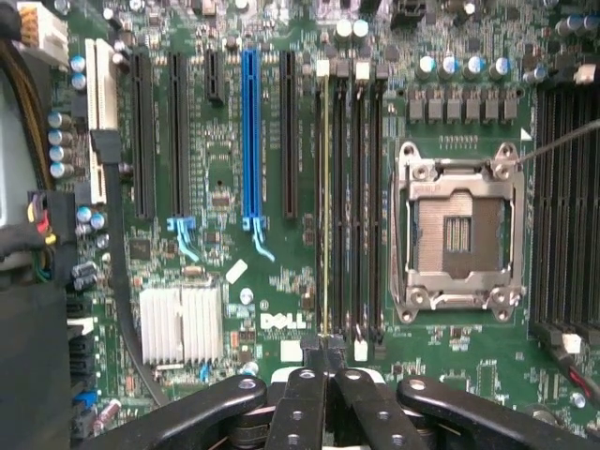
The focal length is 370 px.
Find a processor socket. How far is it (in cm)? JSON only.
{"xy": [457, 215], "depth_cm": 21.1}
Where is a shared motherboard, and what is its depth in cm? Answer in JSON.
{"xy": [323, 178], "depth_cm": 21.2}
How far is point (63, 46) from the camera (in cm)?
20.5
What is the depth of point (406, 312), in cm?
21.8
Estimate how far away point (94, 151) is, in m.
0.193
